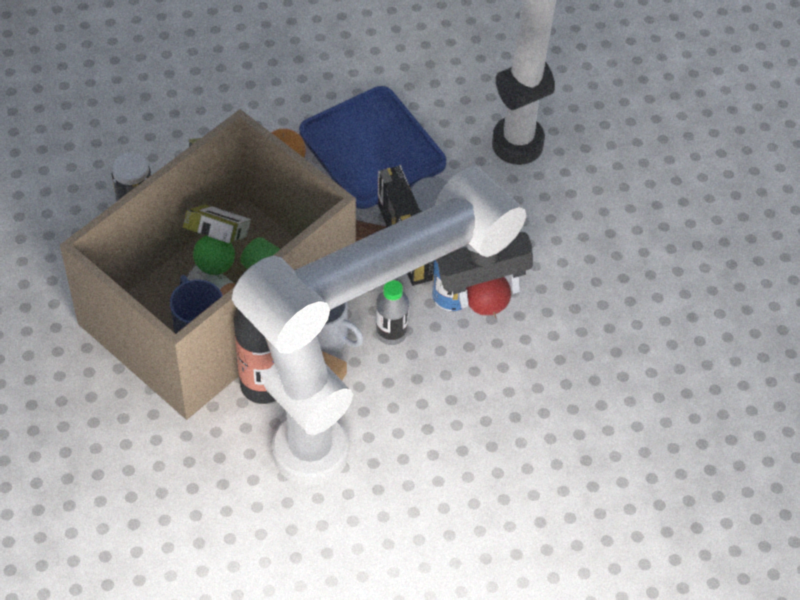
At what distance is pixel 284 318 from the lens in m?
2.323

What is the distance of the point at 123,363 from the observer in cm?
285.0

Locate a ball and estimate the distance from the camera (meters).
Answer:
(213, 255), 2.841 meters

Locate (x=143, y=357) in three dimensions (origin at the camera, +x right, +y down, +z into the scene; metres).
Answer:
(-0.398, 0.089, 2.759)

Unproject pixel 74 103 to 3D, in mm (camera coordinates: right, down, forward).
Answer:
(-578, -349, 3157)

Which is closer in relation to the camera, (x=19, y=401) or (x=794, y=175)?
(x=19, y=401)

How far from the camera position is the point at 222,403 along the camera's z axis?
9.243 ft

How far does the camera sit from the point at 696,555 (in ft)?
8.815

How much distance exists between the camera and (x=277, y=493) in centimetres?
273.0

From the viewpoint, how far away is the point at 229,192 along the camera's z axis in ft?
9.793

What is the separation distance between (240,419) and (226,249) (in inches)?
10.83

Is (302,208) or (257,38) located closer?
(302,208)

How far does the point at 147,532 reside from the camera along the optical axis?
8.816ft

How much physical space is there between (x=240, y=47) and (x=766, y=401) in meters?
1.147

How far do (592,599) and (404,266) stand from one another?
1.958 feet

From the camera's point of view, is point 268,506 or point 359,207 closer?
point 268,506

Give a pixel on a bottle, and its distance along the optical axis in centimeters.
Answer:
(392, 314), 281.3 centimeters

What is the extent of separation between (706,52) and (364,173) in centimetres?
69.0

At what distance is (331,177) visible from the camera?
3075 mm
